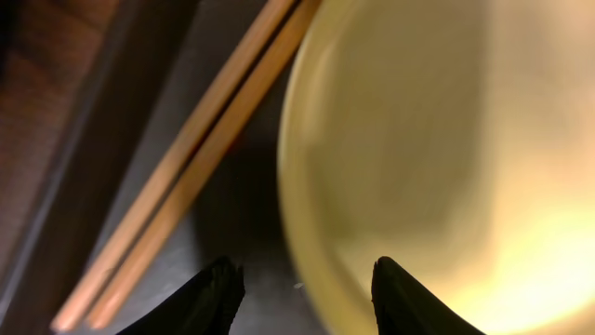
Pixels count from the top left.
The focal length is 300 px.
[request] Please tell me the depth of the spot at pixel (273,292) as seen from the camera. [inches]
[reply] That's 4.5in.
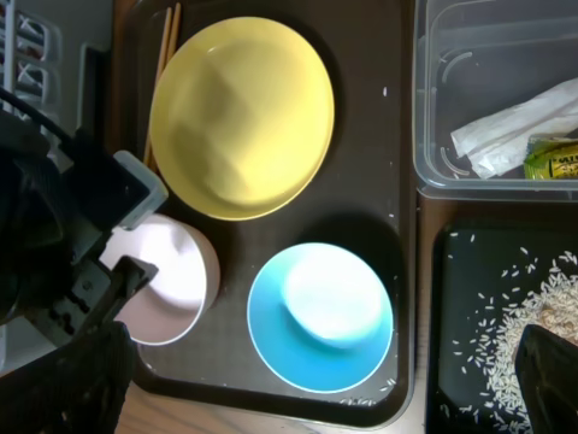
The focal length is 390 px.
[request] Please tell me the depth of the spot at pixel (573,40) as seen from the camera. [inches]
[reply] That's 11.1in.
